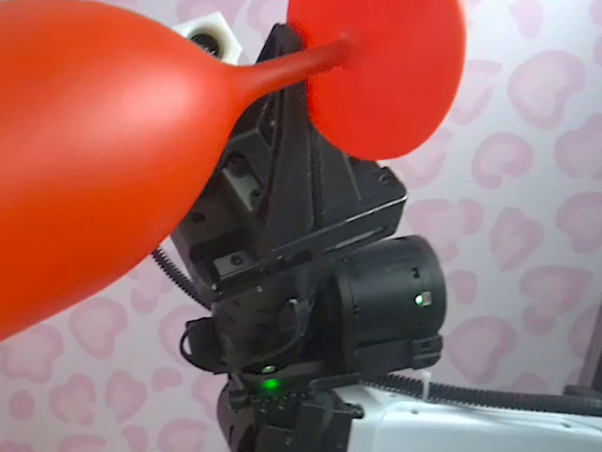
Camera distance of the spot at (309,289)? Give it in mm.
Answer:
Approx. 343 mm.
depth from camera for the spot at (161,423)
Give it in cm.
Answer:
Approx. 74.0 cm.
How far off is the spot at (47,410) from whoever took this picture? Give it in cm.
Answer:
Approx. 71.3 cm.
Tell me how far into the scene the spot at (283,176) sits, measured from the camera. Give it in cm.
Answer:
Approx. 27.4 cm.
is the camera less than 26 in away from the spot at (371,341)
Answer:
Yes.
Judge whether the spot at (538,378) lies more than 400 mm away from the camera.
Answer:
Yes.
